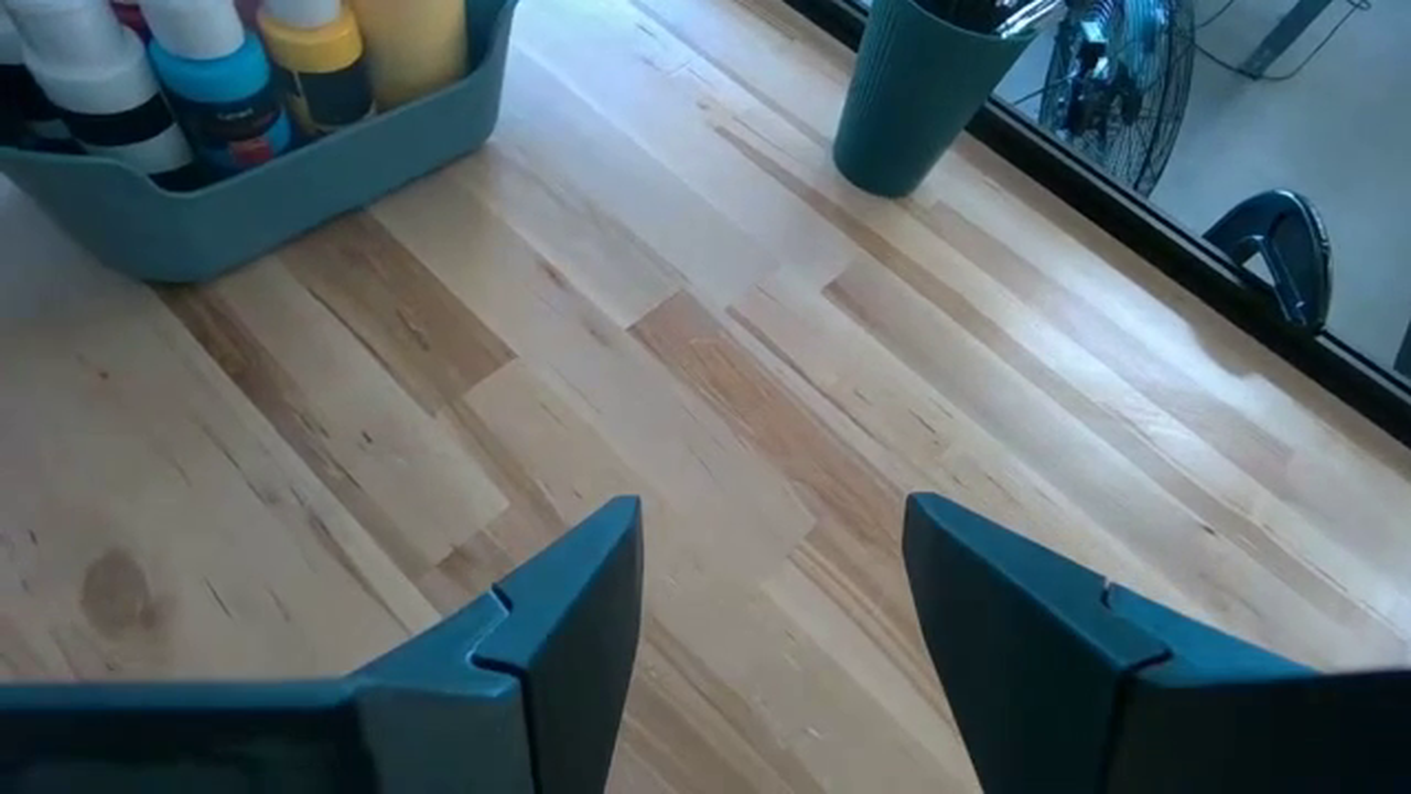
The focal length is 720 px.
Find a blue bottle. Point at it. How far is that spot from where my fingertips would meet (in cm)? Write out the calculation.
Where the fingertips would meet: pixel (788, 519), depth ≈ 10.9 cm
Blue bottle: pixel (208, 54), depth ≈ 24.1 cm
Ahead = object depth − fingertip depth = 24.1 − 10.9 = 13.2 cm
Right of the fingertips ≈ -18.5 cm
Down from the fingertips ≈ -13.6 cm
Straight-line distance = √(ahead² + right² + down²) = √(13.2² + (-18.5)² + (-13.6)²) = 26.5 cm
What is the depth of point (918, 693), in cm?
26.2
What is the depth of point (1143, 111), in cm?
135.2
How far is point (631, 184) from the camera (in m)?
0.37
